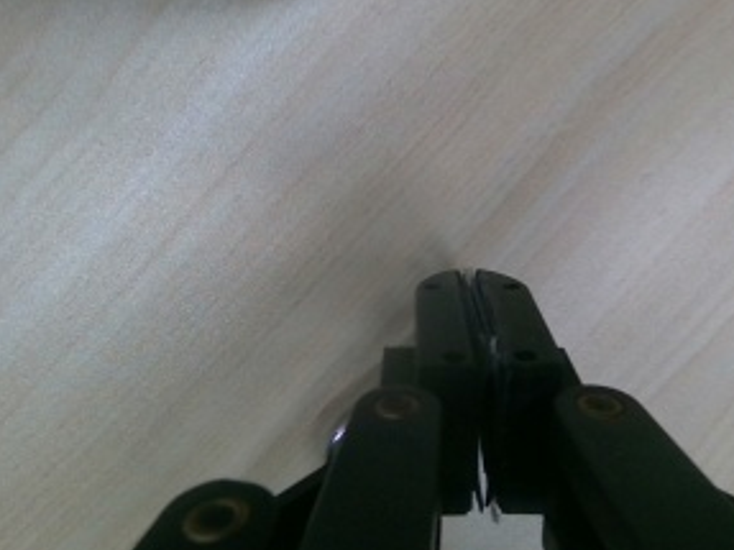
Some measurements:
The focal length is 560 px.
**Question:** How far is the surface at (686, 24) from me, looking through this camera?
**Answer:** The distance from the camera to the surface at (686, 24) is 0.122 meters.

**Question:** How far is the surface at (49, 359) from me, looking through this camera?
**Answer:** The distance from the camera to the surface at (49, 359) is 0.117 meters.

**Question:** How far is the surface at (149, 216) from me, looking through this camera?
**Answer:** The distance from the camera to the surface at (149, 216) is 0.115 meters.

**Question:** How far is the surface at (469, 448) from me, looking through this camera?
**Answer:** The distance from the camera to the surface at (469, 448) is 0.080 meters.

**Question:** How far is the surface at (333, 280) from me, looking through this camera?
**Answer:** The distance from the camera to the surface at (333, 280) is 0.122 meters.

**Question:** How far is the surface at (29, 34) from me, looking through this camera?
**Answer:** The distance from the camera to the surface at (29, 34) is 0.108 meters.

